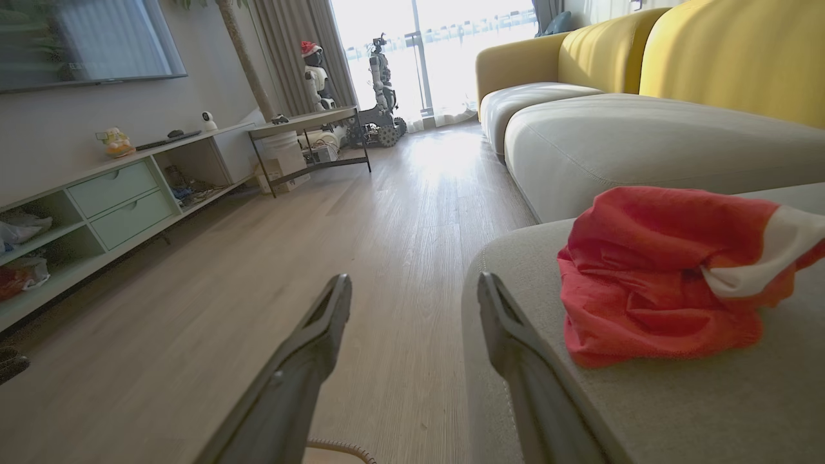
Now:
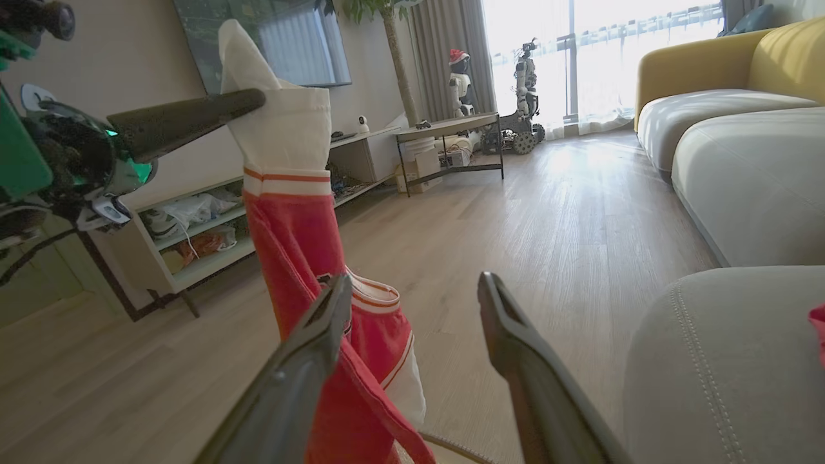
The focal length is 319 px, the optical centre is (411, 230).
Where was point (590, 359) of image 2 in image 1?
[447, 327]
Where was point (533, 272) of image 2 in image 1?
[399, 257]
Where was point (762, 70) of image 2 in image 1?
[566, 66]
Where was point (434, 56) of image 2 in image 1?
[285, 48]
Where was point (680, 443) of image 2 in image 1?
[485, 385]
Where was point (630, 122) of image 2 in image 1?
[476, 114]
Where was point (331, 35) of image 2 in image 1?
[156, 20]
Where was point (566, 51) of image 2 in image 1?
[414, 48]
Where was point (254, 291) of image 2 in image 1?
[80, 335]
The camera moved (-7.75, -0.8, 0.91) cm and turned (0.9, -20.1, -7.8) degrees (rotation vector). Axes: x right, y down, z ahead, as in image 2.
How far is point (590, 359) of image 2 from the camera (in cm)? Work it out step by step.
Same point in image 1: (447, 327)
Lens distortion: small
Corrected for the turn = (447, 327) rotated by (-0.9, 20.1, 7.8) degrees = (554, 355)
Disparity in x = 554 - 590 = -36 px
Pixels from centre = 554 - 411 = 143 px
Depth = (focal length × move right - pixels from centre × move ahead) / disparity = (319 × (-7.75) - 143 × 0.91) / (-36) = (-2472.25 - 130.13) / (-36) = -2602.38 / (-36) = 72.3 cm
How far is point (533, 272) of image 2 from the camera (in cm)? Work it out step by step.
Same point in image 1: (399, 257)
Lens distortion: small
Corrected for the turn = (399, 257) rotated by (-0.9, 20.1, 7.8) degrees = (510, 269)
Disparity in x = 510 - 533 = -23 px
Pixels from centre = 510 - 411 = 99 px
Depth = (focal length × move right - pixels from centre × move ahead) / disparity = (319 × (-7.75) - 99 × 0.91) / (-23) = (-2472.25 - 90.09) / (-23) = -2562.34 / (-23) = 111.4 cm
